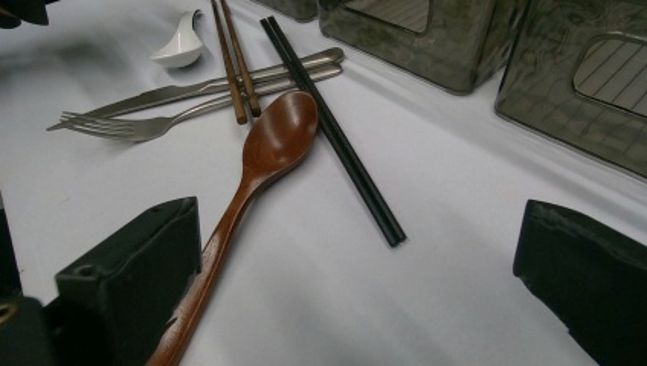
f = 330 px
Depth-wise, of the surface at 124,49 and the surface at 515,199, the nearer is the surface at 515,199.
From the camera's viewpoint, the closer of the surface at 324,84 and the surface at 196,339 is the surface at 196,339.
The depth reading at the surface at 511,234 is 15 centimeters.
